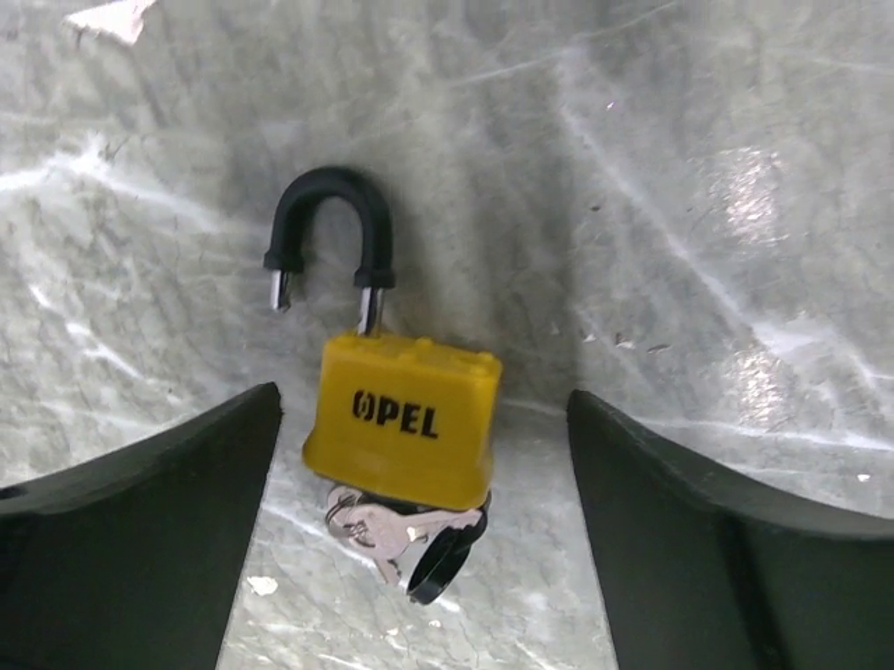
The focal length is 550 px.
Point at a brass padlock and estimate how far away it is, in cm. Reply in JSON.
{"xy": [405, 404], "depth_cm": 13.3}
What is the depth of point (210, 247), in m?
0.15
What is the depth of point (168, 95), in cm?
14.1
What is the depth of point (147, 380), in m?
0.17
